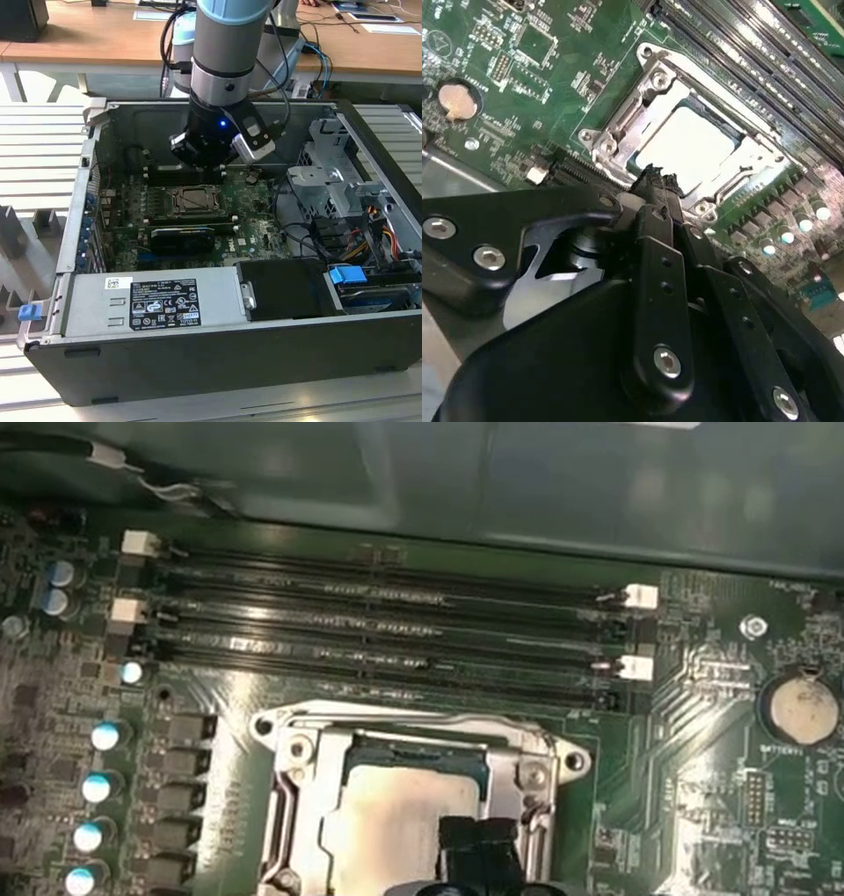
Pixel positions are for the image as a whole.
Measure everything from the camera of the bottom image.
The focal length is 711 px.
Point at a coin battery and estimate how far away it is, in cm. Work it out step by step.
Position in the image: (797, 709)
Endpoints: (761, 709), (840, 709)
Apparent size = 840 - 761 = 79 px
Real size: about 2.4 cm
Depth = focal length * real size / apparent size = 711 * 2.4 / 79 = 21.6 cm
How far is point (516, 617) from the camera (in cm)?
21.7
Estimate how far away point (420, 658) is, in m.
0.216
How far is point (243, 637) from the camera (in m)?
0.217
